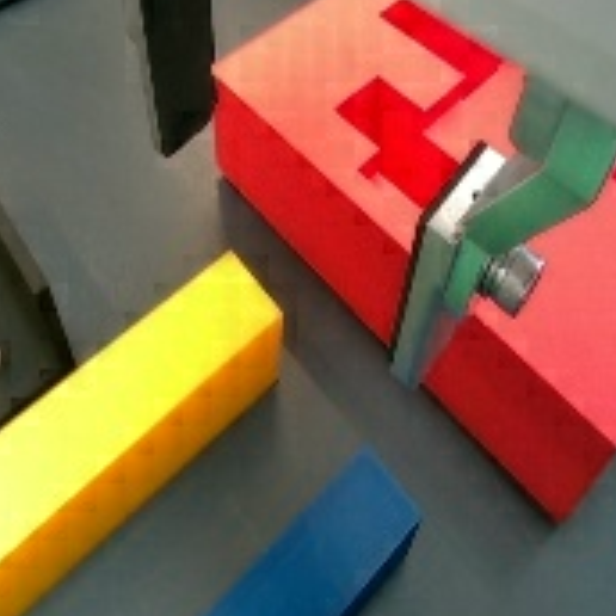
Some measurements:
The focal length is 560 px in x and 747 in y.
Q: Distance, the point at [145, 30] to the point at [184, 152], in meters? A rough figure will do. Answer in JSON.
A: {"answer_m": 0.22}
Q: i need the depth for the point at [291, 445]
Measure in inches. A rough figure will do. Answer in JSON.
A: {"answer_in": 10}
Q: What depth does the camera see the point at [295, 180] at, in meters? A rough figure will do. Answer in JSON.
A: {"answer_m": 0.28}
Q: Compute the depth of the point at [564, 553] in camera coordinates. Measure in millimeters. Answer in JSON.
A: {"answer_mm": 237}
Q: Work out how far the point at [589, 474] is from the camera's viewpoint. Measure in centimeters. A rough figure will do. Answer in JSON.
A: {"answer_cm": 21}
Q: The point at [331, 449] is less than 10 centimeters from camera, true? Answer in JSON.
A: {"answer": false}
